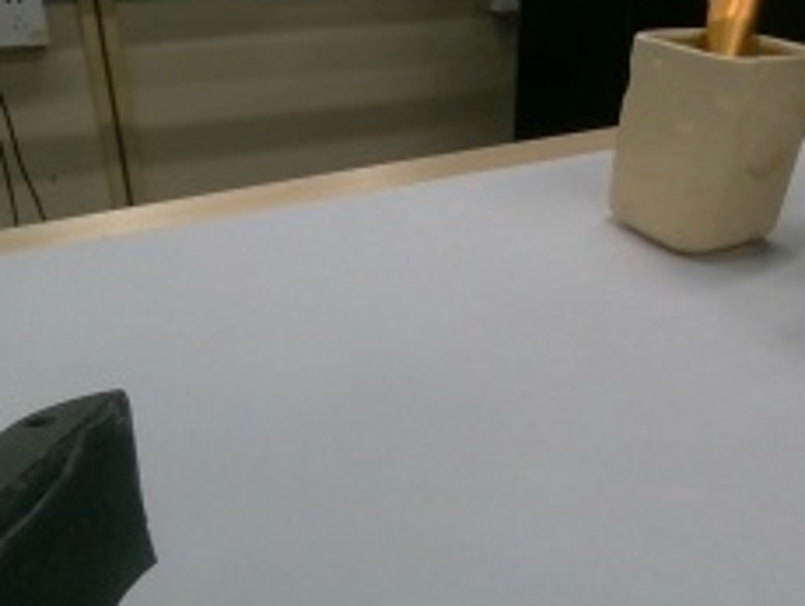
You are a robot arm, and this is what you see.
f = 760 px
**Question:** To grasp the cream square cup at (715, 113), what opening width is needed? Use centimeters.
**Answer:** Around 9.7 centimeters, I'd say.

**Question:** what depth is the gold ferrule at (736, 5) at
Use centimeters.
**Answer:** Looks like 39.7 centimeters.

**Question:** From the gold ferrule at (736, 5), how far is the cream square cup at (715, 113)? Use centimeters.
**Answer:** The distance is about 6.5 centimeters.

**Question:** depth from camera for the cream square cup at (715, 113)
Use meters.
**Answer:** Around 0.385 meters.

